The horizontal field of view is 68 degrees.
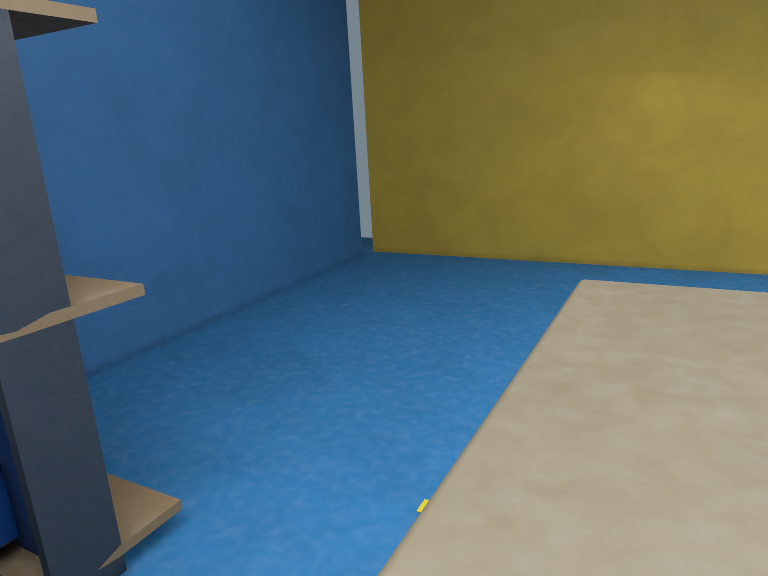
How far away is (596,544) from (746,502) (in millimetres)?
139

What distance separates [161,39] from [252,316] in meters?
1.62

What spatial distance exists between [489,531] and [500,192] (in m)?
4.27

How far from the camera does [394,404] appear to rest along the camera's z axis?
2304mm

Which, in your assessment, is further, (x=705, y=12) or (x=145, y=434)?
(x=705, y=12)

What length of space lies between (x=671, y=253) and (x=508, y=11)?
6.943ft

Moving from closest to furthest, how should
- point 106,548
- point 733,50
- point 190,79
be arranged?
point 106,548 < point 190,79 < point 733,50

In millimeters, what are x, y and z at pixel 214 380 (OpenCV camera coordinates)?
(-787, 430, 2626)

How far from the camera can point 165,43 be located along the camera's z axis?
118.58 inches

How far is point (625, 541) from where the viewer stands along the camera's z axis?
0.42m

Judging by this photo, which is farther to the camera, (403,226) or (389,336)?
(403,226)

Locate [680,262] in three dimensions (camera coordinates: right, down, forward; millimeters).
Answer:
(2119, -182, 4039)

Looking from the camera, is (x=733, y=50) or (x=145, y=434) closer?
(x=145, y=434)

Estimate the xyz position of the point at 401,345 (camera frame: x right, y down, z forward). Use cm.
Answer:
(9.1, 29.7, 292.5)

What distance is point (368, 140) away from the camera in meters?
4.94

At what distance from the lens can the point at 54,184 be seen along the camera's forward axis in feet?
8.36

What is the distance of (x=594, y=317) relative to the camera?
2.914 feet

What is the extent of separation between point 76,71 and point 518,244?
3.24m

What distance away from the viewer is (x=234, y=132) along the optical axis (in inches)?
138.49

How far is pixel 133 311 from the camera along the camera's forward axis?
2.97 meters

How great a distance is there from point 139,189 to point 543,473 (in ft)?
9.52

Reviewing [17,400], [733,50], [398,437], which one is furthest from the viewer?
[733,50]

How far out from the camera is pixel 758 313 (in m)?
0.87
